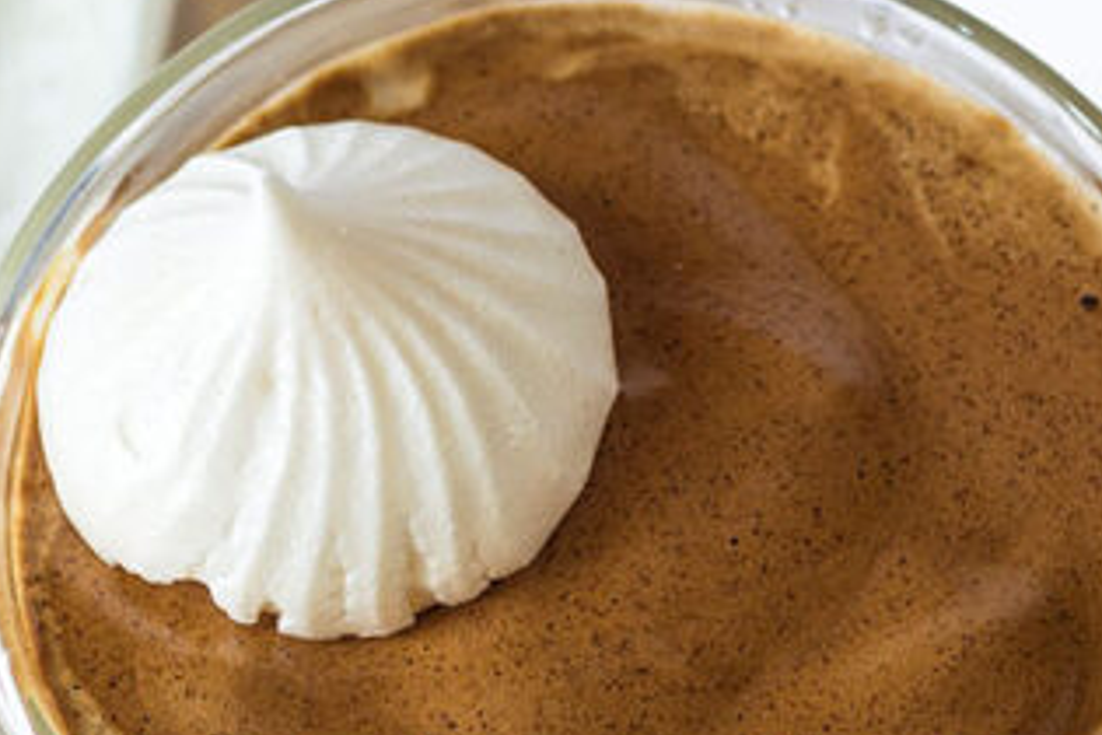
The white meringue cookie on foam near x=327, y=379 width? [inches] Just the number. 1.5
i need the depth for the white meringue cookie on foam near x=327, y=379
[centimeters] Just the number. 38.9
